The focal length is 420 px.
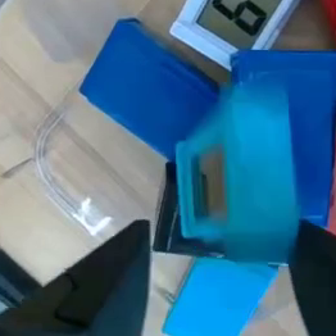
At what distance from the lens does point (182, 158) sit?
15.6 centimetres

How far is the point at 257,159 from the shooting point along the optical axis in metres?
0.104

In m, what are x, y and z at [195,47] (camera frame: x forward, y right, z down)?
(0.151, 0.010, -0.044)

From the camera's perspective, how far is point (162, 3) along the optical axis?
167 mm

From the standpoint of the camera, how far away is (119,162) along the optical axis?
201mm

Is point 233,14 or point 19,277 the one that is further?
point 19,277

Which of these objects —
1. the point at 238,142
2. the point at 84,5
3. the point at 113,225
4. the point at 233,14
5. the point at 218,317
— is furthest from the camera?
the point at 113,225

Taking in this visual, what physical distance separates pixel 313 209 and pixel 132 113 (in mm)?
78

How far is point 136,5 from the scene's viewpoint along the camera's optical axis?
0.559 ft

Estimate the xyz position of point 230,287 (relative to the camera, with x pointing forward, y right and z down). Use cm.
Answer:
(18.9, 2.9, 5.5)

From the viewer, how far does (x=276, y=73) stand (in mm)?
132

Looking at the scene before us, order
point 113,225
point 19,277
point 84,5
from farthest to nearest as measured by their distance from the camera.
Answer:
point 19,277 → point 113,225 → point 84,5

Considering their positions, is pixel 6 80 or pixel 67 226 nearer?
pixel 6 80

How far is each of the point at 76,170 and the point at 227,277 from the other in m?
0.090

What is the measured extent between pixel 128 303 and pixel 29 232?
0.168 metres

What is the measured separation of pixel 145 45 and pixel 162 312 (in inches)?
5.79

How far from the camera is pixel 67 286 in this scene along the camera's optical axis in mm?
70

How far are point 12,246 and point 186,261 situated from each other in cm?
10.2

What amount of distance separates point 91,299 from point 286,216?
0.182 feet

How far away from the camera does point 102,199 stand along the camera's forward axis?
212 mm

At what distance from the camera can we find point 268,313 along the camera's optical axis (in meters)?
0.215

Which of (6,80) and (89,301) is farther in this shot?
(6,80)

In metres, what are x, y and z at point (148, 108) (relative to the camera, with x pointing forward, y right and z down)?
(0.166, -0.008, -0.024)
